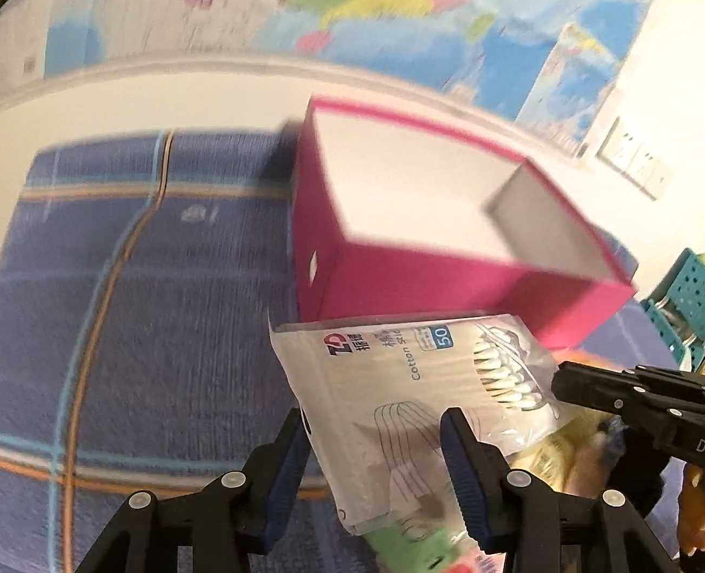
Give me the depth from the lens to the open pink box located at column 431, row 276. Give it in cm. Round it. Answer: 19 cm or so.
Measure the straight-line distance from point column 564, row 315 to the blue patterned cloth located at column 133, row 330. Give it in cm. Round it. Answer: I'd say 34 cm.
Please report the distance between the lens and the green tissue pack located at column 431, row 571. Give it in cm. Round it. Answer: I'd estimate 11 cm.
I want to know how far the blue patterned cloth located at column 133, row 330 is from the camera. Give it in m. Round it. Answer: Approximately 0.19 m.
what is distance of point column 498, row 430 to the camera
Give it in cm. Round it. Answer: 13 cm or so.
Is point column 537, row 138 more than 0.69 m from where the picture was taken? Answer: no
